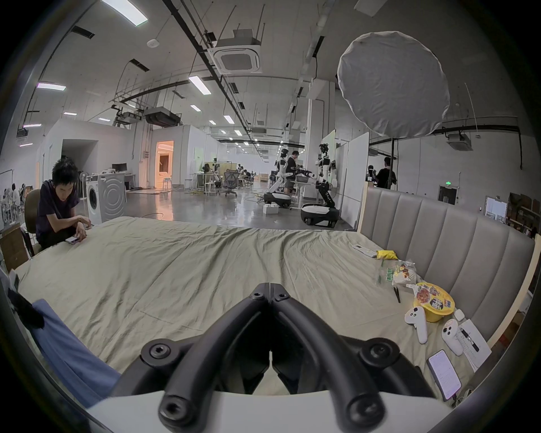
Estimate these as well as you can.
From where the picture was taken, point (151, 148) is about 18.8ft away.
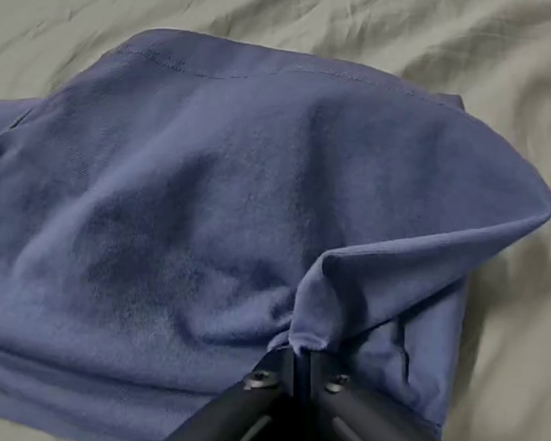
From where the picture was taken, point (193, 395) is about 0.4ft away.
